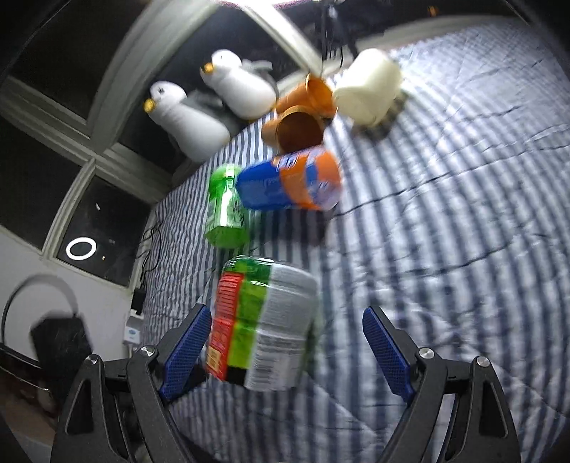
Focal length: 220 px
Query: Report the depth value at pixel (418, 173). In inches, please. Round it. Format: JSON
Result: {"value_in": 7}
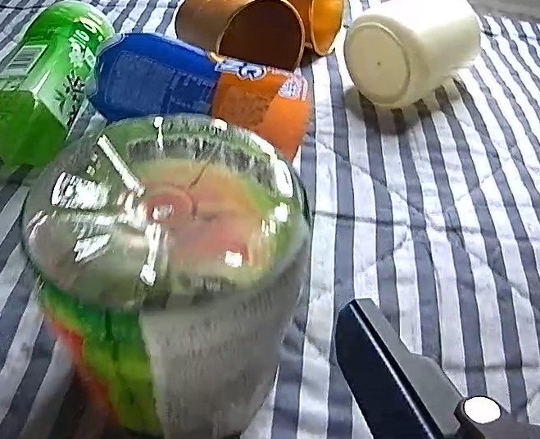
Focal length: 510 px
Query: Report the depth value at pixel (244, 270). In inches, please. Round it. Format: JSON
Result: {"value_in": 5}
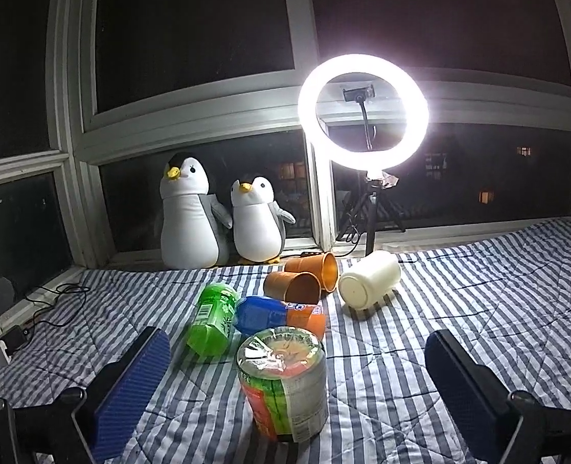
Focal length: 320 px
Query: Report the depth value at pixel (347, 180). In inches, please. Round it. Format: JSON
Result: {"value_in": 32}
